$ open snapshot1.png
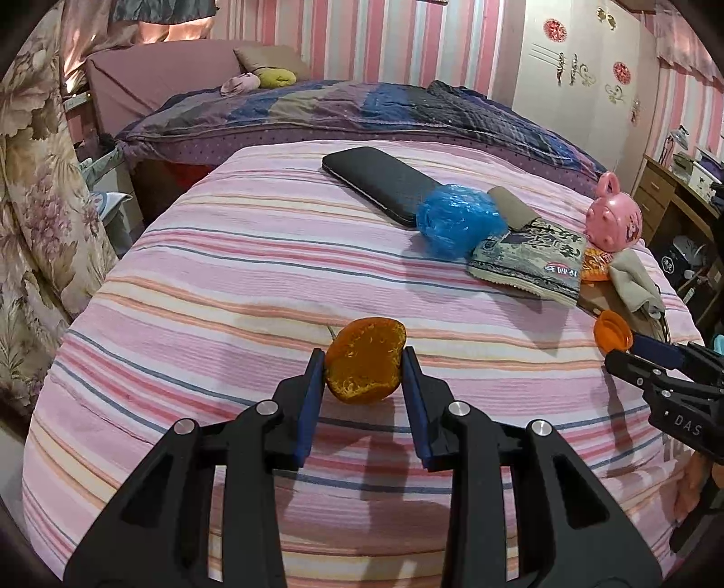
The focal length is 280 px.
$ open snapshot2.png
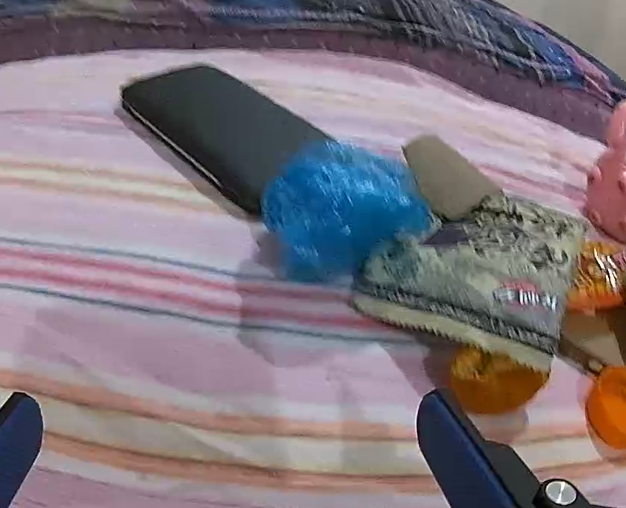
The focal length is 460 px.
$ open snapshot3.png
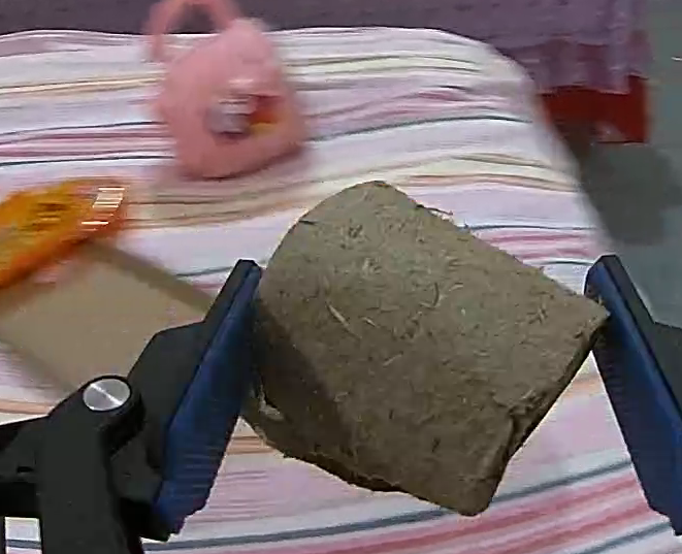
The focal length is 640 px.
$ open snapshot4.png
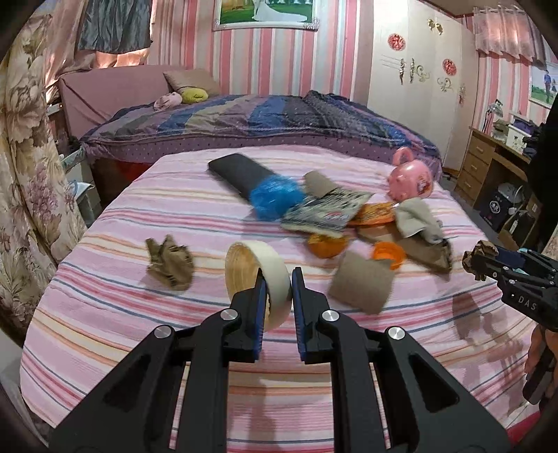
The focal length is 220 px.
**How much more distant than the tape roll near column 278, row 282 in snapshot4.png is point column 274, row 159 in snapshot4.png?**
around 319 millimeters

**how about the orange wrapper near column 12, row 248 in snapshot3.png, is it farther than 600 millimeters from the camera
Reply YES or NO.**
NO

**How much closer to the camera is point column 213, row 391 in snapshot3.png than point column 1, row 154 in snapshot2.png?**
134 millimeters

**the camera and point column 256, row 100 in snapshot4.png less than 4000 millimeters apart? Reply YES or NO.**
YES

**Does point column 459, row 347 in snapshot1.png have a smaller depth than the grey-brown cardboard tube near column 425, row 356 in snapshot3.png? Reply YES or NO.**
NO

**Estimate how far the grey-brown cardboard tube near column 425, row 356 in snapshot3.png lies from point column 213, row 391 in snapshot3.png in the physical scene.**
around 32 millimeters

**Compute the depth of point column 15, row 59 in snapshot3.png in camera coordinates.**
around 426 millimeters

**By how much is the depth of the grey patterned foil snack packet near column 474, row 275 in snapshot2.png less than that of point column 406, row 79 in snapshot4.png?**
1423 millimeters

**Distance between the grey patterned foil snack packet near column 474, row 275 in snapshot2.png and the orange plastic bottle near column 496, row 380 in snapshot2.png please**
around 44 millimeters

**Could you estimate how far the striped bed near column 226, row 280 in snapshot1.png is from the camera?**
around 178 millimeters

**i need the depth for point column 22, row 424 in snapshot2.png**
around 86 millimeters

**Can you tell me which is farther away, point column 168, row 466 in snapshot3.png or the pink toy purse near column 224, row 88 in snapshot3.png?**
the pink toy purse near column 224, row 88 in snapshot3.png

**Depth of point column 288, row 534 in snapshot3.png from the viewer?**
around 200 millimeters

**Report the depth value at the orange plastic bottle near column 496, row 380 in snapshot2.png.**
around 156 millimeters

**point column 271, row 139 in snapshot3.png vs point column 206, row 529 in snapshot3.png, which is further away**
point column 271, row 139 in snapshot3.png

